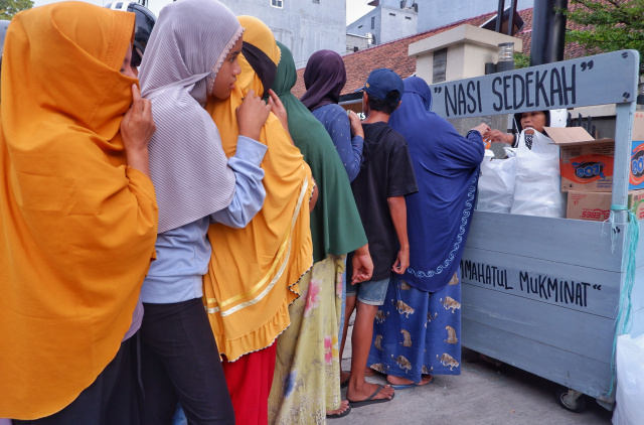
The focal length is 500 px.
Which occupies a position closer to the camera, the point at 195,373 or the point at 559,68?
the point at 195,373

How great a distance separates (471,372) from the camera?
3250mm

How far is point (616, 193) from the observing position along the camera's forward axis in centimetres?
247

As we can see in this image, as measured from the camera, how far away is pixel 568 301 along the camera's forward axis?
266 cm

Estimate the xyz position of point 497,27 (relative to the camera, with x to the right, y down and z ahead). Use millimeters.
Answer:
(3097, -3257, 8773)

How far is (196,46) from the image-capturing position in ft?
4.99

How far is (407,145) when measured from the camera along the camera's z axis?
276 cm

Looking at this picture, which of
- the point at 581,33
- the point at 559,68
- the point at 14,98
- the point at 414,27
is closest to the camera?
the point at 14,98

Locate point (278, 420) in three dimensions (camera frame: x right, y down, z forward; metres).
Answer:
(-0.19, 0.91, 2.18)

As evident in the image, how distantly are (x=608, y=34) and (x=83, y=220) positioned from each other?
6333 millimetres

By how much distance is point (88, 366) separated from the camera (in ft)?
4.20

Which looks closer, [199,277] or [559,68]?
[199,277]

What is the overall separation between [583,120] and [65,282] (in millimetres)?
5911

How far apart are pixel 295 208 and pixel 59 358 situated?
3.07 ft

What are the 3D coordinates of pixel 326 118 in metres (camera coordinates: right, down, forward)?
(0.02, -0.47, 2.50)

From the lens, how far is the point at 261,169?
5.37 ft

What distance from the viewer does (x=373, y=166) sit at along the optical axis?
2.77 metres

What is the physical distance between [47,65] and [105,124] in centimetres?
21

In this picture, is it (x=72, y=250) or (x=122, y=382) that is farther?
(x=122, y=382)

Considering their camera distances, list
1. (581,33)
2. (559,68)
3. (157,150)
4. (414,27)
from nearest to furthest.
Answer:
(157,150), (559,68), (581,33), (414,27)

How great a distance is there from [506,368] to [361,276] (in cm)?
137

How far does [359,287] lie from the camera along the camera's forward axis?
2.88 meters

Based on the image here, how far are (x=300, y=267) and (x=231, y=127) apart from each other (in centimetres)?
61
